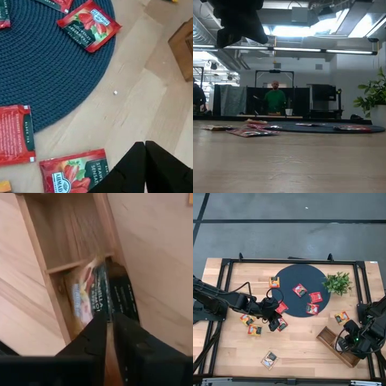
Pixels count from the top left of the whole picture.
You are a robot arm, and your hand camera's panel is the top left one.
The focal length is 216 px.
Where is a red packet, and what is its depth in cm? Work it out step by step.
Position in the image: (74, 173)
Edge pixels: (43, 181), (108, 168)
Apparent size = √((108 − 43)² + (181 − 168)²) = 66 px
Actual size ≈ 7.4 cm
Depth = focal length × actual size ÷ apparent size = 216 × 7.4 ÷ 66 = 24.2 cm
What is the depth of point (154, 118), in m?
0.305
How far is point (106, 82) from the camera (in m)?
0.297
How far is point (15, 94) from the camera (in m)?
0.250
